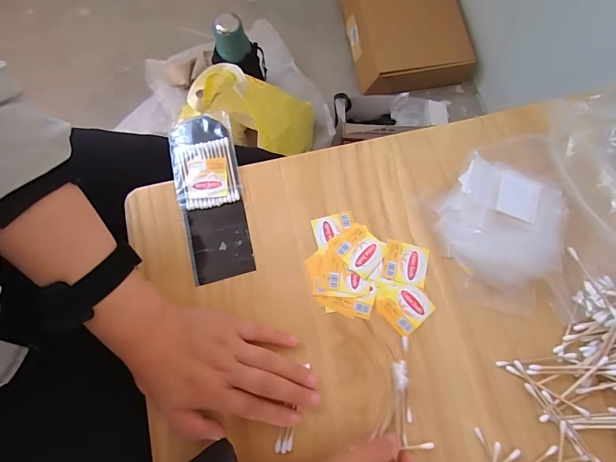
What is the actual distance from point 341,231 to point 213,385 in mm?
181

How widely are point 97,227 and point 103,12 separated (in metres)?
1.209

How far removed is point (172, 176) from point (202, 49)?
0.786m

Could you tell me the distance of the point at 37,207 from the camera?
0.234m

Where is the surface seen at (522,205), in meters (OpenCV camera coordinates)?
(0.205, -0.025, 0.332)

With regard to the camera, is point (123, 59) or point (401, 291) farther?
point (123, 59)

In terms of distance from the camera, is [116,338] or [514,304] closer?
[116,338]

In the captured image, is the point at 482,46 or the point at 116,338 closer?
the point at 116,338

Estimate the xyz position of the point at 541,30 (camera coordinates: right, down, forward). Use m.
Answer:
(0.804, -0.690, 1.189)

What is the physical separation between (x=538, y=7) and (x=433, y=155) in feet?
3.806

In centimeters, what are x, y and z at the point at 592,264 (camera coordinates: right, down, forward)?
(27.6, 3.3, 33.7)

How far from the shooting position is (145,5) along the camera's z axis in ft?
3.663

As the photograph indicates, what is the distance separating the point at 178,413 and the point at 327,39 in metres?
1.127

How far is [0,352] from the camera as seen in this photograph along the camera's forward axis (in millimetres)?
283

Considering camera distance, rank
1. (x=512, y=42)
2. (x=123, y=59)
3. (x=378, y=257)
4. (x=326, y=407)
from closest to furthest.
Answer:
(x=326, y=407) < (x=378, y=257) < (x=123, y=59) < (x=512, y=42)

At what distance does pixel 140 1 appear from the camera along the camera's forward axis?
1.123 m

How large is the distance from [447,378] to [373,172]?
0.212 m

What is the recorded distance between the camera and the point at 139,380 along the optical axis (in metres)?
0.280

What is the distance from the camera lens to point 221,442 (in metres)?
0.266

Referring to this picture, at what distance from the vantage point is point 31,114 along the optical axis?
22.9cm

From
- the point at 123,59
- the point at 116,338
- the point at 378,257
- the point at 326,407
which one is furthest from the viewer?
the point at 123,59

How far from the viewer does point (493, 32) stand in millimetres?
1203

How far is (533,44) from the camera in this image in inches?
48.62
